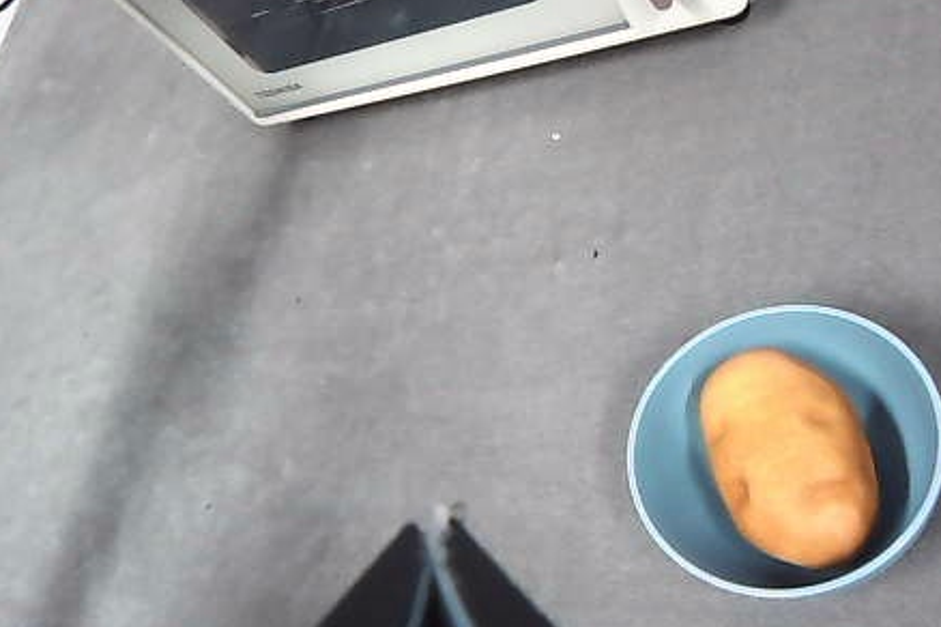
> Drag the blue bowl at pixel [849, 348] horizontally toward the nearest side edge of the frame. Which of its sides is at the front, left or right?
right
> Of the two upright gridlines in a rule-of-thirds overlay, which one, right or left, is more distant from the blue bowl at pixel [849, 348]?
left
